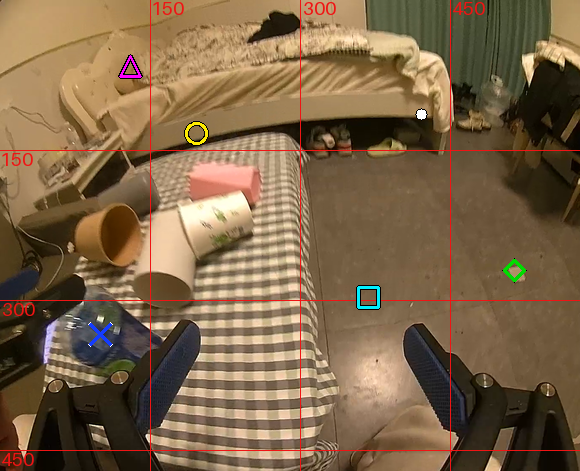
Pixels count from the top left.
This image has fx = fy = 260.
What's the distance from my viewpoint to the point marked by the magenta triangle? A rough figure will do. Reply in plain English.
Around 135cm.
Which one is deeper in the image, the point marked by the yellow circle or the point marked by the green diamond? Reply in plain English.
The point marked by the yellow circle is more distant.
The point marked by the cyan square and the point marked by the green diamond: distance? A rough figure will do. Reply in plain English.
Roughly 64cm.
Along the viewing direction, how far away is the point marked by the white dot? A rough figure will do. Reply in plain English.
116cm.
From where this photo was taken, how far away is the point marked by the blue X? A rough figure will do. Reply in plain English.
Looks like 15cm.
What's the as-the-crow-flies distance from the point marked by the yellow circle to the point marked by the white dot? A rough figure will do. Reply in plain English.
Around 118cm.
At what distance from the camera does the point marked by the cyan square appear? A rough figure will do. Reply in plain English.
Estimated at 80cm.
